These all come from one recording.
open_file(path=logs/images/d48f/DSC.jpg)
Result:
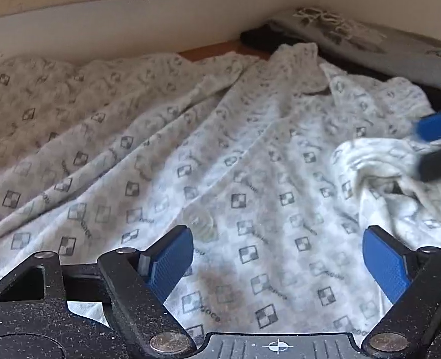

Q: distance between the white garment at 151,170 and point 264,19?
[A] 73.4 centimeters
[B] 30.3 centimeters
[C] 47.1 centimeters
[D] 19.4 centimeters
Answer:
[C]
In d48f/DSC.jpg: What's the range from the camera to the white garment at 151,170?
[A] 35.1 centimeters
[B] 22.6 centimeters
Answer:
[B]
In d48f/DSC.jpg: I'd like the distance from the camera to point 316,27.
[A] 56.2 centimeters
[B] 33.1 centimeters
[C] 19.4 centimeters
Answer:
[A]
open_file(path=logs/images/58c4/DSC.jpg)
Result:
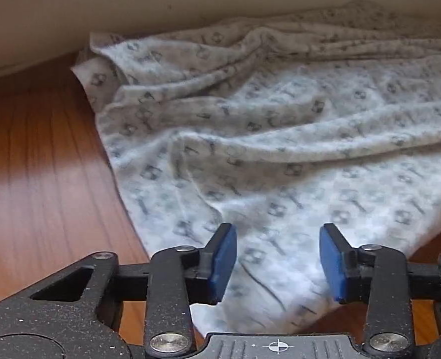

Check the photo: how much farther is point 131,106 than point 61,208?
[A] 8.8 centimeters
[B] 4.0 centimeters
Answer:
[B]
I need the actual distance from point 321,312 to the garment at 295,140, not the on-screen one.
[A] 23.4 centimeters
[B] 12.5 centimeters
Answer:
[B]
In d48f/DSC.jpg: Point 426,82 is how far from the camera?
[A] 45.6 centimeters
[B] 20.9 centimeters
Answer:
[A]
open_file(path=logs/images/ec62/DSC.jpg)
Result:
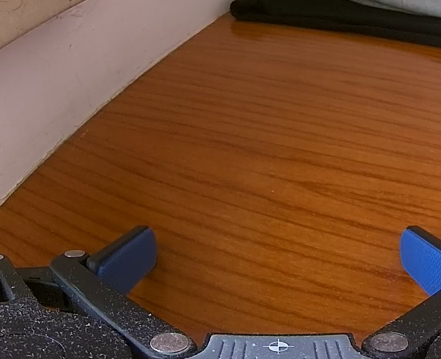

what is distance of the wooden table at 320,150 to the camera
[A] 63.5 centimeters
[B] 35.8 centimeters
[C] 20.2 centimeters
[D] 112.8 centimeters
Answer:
[C]
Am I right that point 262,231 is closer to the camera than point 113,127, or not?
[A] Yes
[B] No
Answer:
[A]
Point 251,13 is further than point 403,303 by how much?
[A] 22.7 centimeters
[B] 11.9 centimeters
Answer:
[A]
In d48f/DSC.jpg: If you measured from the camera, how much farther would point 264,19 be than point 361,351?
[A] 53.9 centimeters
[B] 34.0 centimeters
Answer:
[A]
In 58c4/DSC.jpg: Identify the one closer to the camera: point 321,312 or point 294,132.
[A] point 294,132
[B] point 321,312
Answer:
[B]
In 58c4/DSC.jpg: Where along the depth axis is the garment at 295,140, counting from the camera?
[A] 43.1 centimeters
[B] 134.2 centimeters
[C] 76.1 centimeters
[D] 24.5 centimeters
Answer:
[D]
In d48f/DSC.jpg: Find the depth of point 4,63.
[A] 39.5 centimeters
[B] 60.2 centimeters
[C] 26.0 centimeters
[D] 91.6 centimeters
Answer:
[C]
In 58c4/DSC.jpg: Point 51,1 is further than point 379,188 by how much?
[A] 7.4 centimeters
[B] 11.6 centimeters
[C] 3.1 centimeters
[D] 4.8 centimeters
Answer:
[A]
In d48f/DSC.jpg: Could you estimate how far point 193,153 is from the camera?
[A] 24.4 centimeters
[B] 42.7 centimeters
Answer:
[A]
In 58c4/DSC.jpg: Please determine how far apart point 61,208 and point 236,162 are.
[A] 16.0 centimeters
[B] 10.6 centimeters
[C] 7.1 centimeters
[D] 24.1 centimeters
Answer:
[B]
